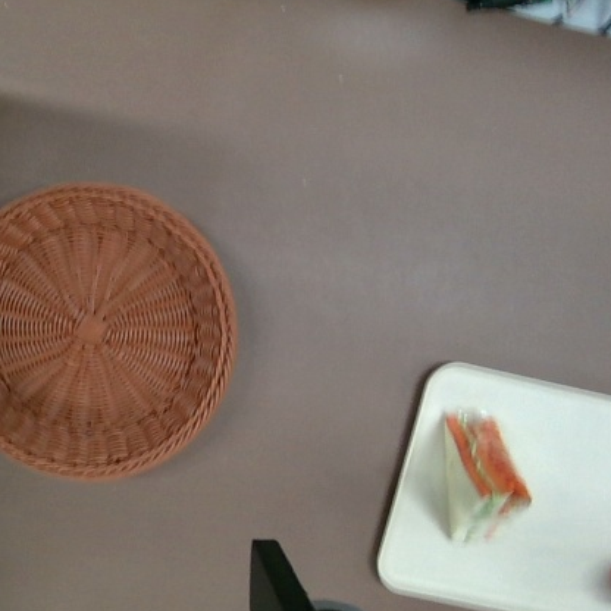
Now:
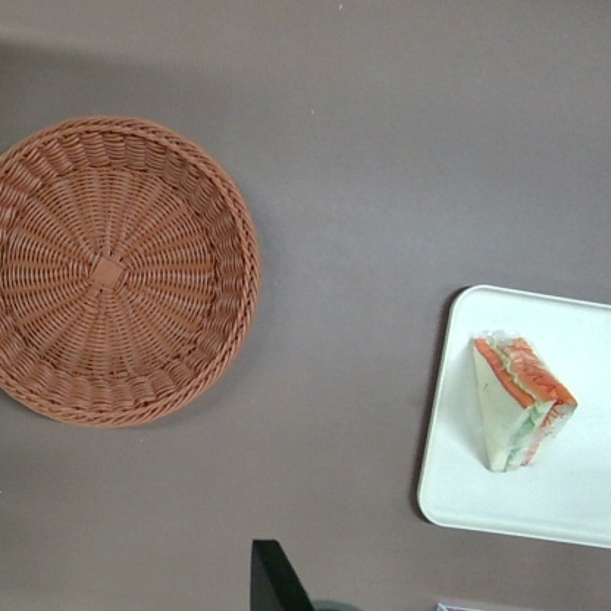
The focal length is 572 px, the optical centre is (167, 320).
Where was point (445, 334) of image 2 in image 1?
[418, 407]
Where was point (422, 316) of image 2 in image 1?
[397, 388]
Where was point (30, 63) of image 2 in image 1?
[28, 119]
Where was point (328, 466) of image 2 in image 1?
[293, 525]
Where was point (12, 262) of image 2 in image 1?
[0, 312]
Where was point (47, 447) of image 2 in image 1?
[24, 487]
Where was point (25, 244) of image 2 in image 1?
[13, 296]
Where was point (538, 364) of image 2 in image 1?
[502, 450]
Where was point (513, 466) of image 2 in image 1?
[474, 538]
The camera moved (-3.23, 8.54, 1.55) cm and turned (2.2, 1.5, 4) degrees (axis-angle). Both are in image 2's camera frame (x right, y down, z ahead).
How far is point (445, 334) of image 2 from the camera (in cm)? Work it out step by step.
In image 1: (418, 407)
Lens distortion: small
Corrected for the turn = (418, 407) rotated by (-2.2, -1.5, -4) degrees = (408, 411)
Disparity in y = 411 - 334 = 77 px
Pixels from centre = 411 - 320 = 91 px
Depth = (focal length * move down - pixels from centre * move ahead) / disparity = (572 * 8.54 - 91 * 1.55) / 77 = (4884.88 - 141.05) / 77 = 4743.83 / 77 = 61.6 cm
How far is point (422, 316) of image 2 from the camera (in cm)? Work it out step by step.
In image 1: (397, 388)
Lens distortion: small
Corrected for the turn = (397, 388) rotated by (-2.2, -1.5, -4) degrees = (386, 394)
Disparity in y = 394 - 316 = 78 px
Pixels from centre = 394 - 320 = 74 px
Depth = (focal length * move down - pixels from centre * move ahead) / disparity = (572 * 8.54 - 74 * 1.55) / 78 = (4884.88 - 114.7) / 78 = 4770.18 / 78 = 61.2 cm
